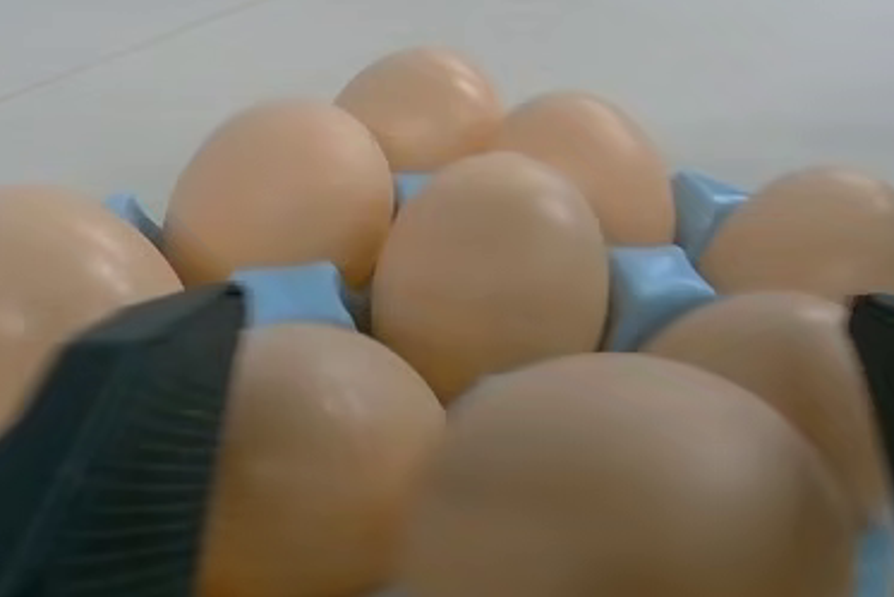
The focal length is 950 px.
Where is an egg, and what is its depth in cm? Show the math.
Location: (492, 279)
Opposite edges: (373, 311), (598, 228)
Apparent span = √((598 - 373)² + (311 - 228)²) = 240 px
True span ≈ 3.9 cm
Depth = focal length × true span / apparent span = 950 × 3.9 / 240 = 15.4 cm
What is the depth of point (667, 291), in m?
0.156
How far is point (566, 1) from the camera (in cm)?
41.3
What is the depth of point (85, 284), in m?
0.133
